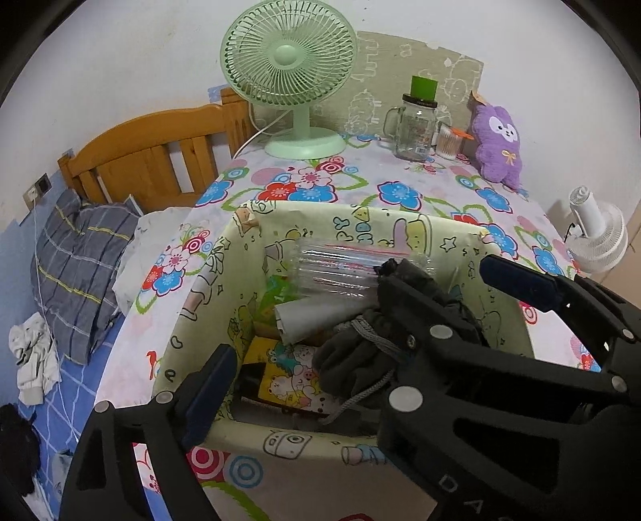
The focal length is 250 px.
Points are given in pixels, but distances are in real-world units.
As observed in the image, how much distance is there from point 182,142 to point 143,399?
678mm

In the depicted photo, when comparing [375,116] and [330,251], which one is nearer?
[330,251]

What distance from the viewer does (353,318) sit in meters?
0.167

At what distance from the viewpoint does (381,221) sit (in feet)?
0.557

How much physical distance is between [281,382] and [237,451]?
79 mm

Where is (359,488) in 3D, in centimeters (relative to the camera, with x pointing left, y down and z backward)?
(-2.7, 15.3, -13.1)

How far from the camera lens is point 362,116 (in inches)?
20.15

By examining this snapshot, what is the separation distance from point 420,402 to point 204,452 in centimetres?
18.8

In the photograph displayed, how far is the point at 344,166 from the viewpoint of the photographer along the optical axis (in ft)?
1.378

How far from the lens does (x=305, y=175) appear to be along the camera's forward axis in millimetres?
395

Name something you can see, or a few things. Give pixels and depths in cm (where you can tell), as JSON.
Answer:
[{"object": "purple plush rabbit", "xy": [499, 146], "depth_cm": 39.1}, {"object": "dark grey drawstring pouch", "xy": [353, 361], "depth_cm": 13.6}, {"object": "white roll", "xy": [317, 317], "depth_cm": 16.7}, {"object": "yellow cartoon-print box", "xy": [361, 225], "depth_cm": 17.4}, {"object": "clear plastic pack", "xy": [337, 269]}, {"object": "yellow cartoon packet", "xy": [289, 381], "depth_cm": 15.7}]

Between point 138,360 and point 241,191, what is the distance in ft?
0.956

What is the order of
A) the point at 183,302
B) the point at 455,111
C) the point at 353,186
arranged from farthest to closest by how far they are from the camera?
the point at 455,111, the point at 353,186, the point at 183,302

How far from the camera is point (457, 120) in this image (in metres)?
0.468

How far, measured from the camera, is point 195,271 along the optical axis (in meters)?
0.258

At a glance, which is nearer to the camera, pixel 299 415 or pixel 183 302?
pixel 299 415

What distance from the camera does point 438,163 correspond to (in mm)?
461

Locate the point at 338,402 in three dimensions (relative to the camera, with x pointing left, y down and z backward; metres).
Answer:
(-0.010, 0.080, -0.147)
